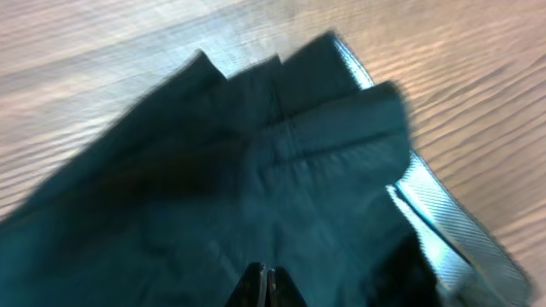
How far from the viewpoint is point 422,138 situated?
0.251 metres

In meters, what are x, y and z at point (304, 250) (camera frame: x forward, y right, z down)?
(0.227, 0.021, 0.067)

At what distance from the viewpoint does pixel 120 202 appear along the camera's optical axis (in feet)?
0.649

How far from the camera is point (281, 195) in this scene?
222 millimetres

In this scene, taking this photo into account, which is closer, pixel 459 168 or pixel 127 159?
pixel 127 159

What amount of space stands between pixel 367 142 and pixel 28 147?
0.683 ft

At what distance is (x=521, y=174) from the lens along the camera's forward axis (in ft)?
0.907

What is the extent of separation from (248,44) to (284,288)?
6.85 inches

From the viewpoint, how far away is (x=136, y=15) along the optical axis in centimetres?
19.9

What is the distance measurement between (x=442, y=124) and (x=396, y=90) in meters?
0.050

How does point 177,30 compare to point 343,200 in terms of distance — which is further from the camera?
point 343,200

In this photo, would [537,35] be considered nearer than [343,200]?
No

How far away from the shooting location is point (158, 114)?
0.204 metres

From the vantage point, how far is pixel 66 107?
0.627 feet

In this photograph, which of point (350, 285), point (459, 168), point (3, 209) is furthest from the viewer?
point (459, 168)

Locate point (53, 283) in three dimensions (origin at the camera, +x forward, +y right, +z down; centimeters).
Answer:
(18.9, -12.8, 7.6)

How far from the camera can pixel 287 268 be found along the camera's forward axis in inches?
8.86

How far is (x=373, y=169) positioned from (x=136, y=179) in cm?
15.5

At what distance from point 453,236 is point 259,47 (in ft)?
0.617

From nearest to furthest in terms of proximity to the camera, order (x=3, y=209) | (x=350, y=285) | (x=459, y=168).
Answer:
(x=3, y=209) < (x=350, y=285) < (x=459, y=168)

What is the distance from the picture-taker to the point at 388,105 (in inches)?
9.18

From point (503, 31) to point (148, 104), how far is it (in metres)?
0.274

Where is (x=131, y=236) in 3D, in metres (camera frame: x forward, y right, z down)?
(0.199, -0.086, 0.050)
